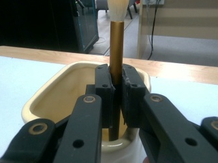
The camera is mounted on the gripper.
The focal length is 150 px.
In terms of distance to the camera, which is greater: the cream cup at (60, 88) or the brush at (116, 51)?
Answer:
The cream cup
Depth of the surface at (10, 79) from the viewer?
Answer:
33.5 cm
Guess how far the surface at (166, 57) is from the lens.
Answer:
174.0 cm
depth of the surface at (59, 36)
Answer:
135.4 cm
